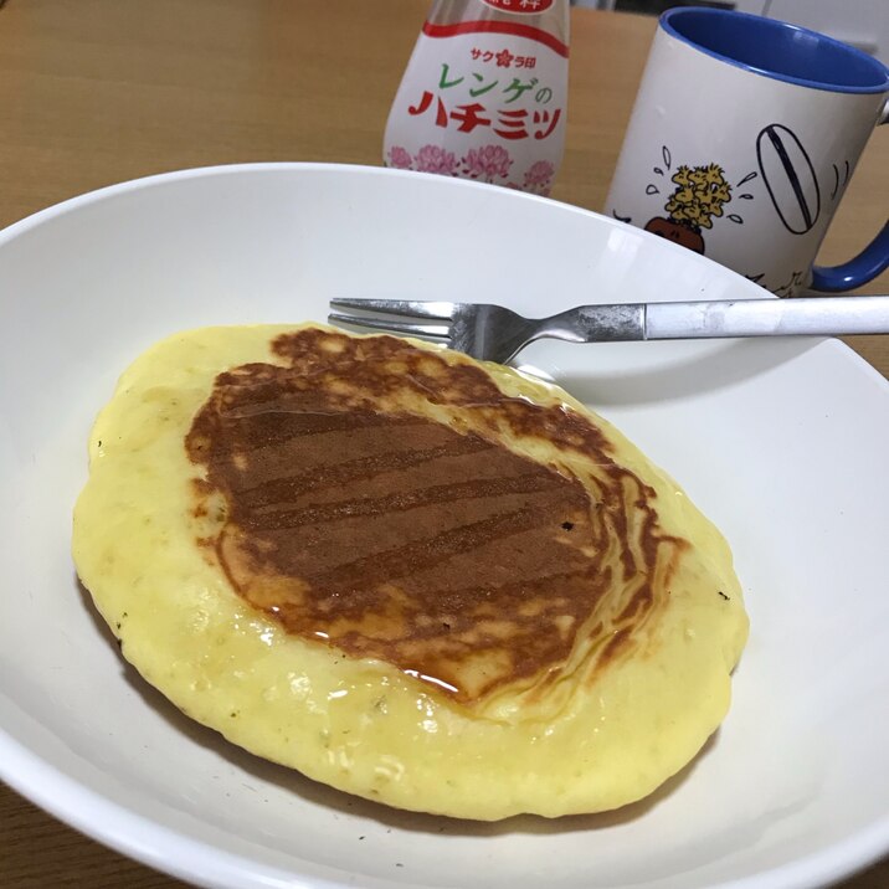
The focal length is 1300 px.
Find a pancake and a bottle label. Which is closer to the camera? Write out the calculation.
Pancake: pixel (406, 574), depth ~ 31.3 cm
Bottle label: pixel (482, 107), depth ~ 42.5 cm
Compare the depths: 31.3 < 42.5
Closer: pancake
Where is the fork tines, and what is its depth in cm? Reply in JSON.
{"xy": [399, 312], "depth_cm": 40.1}
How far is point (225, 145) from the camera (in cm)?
51.8
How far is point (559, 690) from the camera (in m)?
0.301
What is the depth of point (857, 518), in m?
0.346
